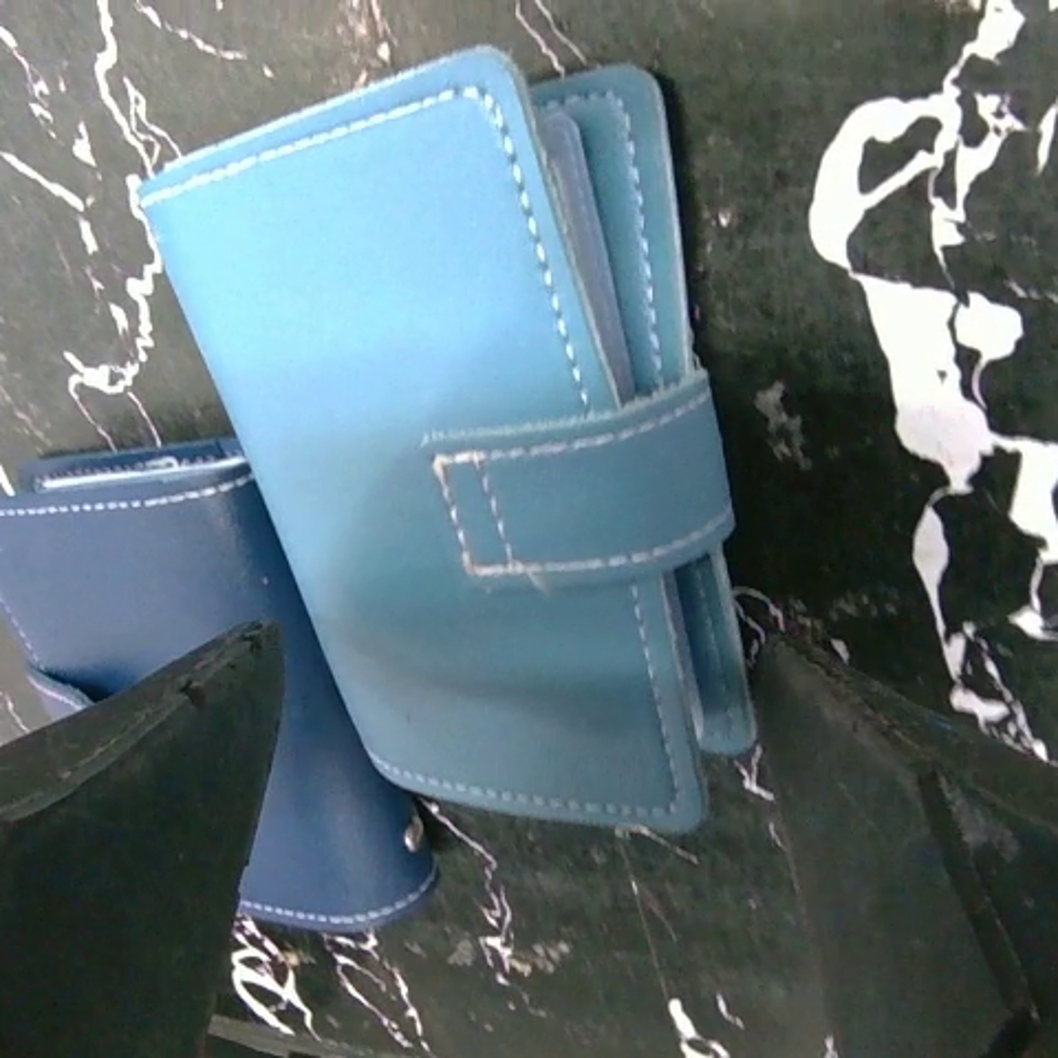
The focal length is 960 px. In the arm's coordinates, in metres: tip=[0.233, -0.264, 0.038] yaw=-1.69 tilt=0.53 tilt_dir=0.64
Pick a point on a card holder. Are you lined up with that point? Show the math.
Card holder: at (419, 243)
Going straight down, the gripper lands at: (514, 651)
Gap right in the image ≈ -0.007 m
Gap up in the image ≈ 0.065 m
Image right, in the arm's axes = (cos(yaw), sin(yaw)) = (cos(-1.69), sin(-1.69)) = (-0.119, -0.993)
Image up, in the arm's axes = (-sin(yaw), cos(yaw)) = (0.993, -0.119)
Move = gap right × image right + gap up × image up = -0.007 × (-0.119, -0.993) + 0.065 × (0.993, -0.119) = (0.065, -0.001) m
New position = tip + move = (0.233, -0.264) + (0.065, -0.001) = (0.298, -0.265) m
Length of the move = √(0.065² + (-0.001)²) = 0.065 m
Lined up (within 0.02 m)? 0.065 ≥ 0.02, so no
